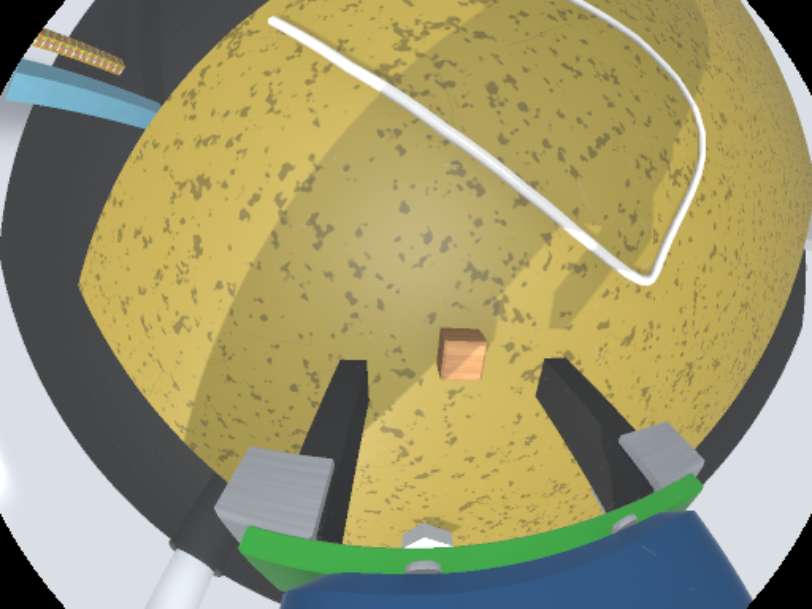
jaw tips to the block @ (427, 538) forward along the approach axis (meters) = 0.006
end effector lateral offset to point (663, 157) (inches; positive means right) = 5.1
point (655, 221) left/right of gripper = right
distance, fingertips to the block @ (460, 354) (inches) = 0.4
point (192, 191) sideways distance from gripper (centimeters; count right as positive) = -12.6
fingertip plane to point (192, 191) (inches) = 1.1
